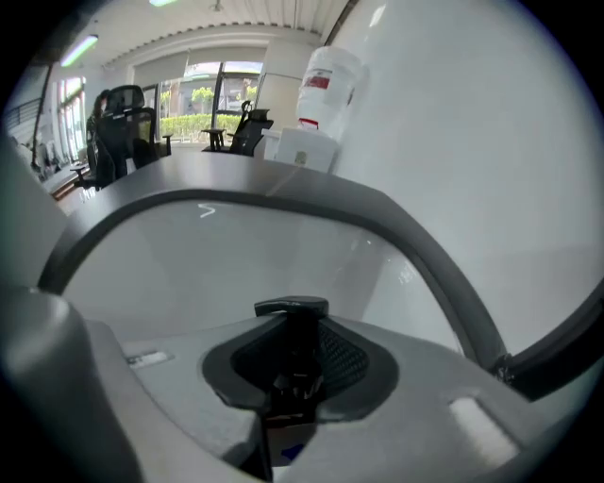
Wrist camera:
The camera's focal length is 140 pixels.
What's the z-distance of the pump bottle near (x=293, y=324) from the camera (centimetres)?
10cm

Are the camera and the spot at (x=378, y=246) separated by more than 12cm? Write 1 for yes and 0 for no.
1

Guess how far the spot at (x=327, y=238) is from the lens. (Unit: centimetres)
15cm

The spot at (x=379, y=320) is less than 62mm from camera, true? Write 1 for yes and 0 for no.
0

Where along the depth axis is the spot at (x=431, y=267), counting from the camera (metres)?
0.12m

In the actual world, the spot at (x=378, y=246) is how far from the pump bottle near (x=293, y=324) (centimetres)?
13cm

